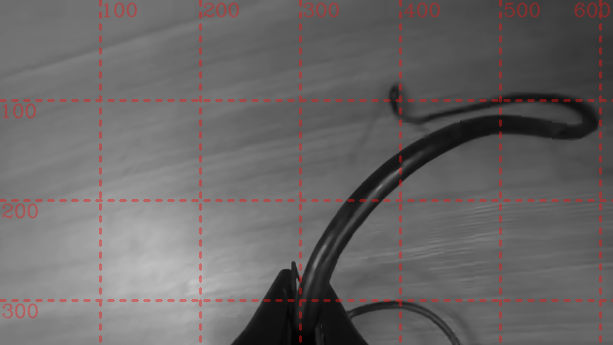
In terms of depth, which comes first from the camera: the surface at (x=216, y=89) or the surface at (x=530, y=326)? The nearer one is the surface at (x=530, y=326).
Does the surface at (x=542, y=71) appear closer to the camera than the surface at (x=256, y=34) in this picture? yes
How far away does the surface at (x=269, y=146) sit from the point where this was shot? The surface at (x=269, y=146) sits about 14.1 in away.
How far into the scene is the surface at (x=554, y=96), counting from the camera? About 12.3 in from the camera.
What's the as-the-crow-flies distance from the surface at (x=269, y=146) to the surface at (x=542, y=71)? Straight line: 12.0 in.
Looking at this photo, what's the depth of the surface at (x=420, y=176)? 12.2 in or so.
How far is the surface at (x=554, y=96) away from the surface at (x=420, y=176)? ~6.3 in
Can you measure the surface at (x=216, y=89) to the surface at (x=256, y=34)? I'd say 3.8 in.
